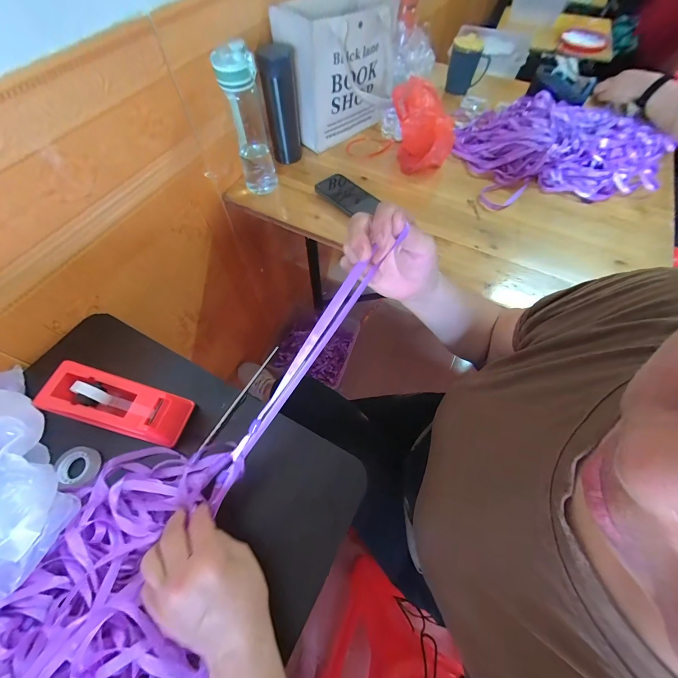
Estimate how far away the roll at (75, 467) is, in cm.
36.4
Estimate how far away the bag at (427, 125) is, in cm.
62.9
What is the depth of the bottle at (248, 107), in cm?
56.4
